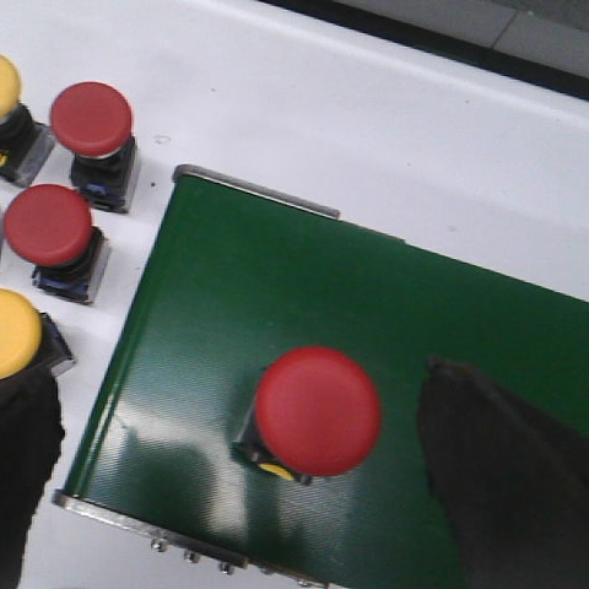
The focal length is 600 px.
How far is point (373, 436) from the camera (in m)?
0.176
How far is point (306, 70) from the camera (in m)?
0.390
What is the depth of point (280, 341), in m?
0.265
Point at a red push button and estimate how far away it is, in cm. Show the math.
Location: (48, 226)
Endpoints: (4, 225), (91, 225)
Apparent span = 91 - 4 = 87 px
Real span: about 3.7 cm
Distance = focal length * real span / apparent span = 600 * 3.7 / 87 = 25.5 cm
